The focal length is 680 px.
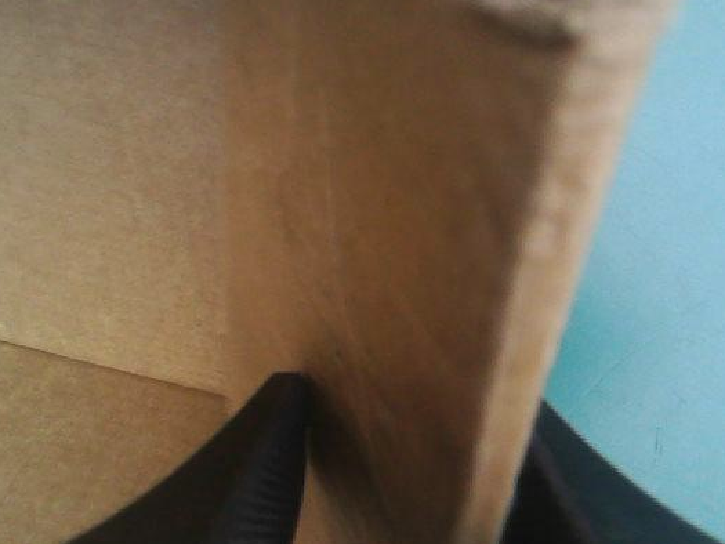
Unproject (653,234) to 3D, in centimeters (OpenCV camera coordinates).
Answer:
(8.9, -1.2, 20.6)

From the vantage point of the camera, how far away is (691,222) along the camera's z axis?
204mm

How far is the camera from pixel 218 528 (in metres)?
0.075

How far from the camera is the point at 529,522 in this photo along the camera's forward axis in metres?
0.095

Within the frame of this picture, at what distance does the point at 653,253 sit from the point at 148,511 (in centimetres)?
17.4

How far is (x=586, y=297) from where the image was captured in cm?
21.2

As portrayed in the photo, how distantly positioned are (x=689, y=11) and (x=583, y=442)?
158 millimetres

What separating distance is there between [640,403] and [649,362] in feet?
0.044

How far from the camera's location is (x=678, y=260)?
0.675 feet

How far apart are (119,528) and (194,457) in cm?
1.7

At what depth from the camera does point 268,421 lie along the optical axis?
100mm

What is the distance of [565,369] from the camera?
0.706ft

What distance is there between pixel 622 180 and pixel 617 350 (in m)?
0.053

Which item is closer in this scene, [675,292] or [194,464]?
[194,464]

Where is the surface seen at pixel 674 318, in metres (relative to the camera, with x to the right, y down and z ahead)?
(0.096, 0.014, 0.208)

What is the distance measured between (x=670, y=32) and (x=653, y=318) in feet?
0.279

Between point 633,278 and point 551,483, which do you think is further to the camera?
point 633,278

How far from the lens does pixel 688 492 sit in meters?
0.212

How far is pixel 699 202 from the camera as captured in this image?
203 millimetres

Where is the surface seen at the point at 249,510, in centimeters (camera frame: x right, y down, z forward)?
(-1.4, 2.9, 8.4)
